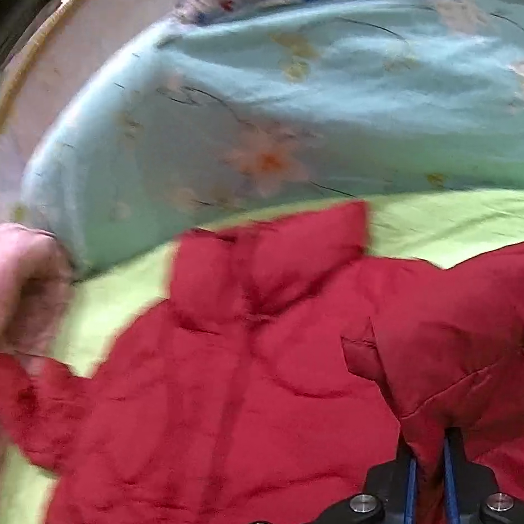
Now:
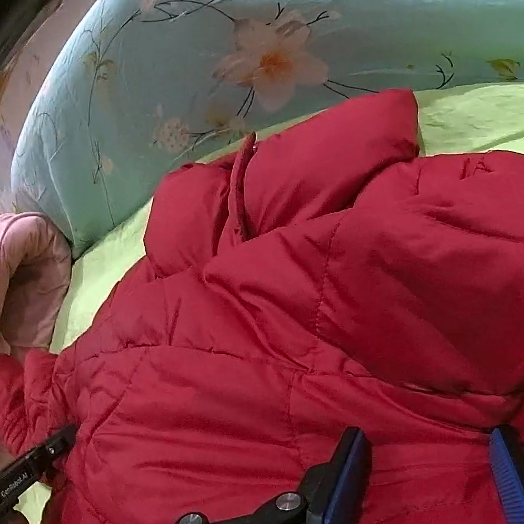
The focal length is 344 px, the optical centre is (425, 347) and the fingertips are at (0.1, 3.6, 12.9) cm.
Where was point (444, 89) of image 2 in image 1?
[391, 196]
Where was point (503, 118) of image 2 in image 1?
[430, 222]
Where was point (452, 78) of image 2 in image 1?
[397, 187]
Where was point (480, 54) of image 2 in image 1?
[417, 169]
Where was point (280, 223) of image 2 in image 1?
[271, 297]
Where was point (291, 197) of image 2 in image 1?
[281, 279]
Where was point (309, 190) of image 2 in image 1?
[290, 274]
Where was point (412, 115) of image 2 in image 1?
[364, 225]
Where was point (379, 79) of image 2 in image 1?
[344, 184]
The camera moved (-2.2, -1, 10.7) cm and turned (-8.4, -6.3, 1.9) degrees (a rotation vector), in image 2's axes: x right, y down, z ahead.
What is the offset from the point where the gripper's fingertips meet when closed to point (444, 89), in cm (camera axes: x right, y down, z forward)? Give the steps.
In image 1: (391, 196)
Lens distortion: too large to triangulate
Depth ≈ 21.4 cm
Right of the camera ≈ 1.5 cm
Down from the camera ≈ -20.2 cm
Offset = (right, down, depth) - fingertips = (1.5, -20.2, 21.4) - (0.1, 3.6, 12.9) = (1.4, -23.8, 8.5) cm
Would closing now pinch that exact spot? no
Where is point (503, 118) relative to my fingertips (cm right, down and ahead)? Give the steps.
In image 1: (430, 222)
Lens distortion: too large to triangulate
Depth ≈ 20.1 cm
Right of the camera ≈ 5.6 cm
Down from the camera ≈ -16.3 cm
Offset = (right, down, depth) - fingertips = (5.6, -16.3, 20.1) - (0.1, 3.6, 12.9) = (5.5, -19.9, 7.2) cm
Would closing now pinch that exact spot? no
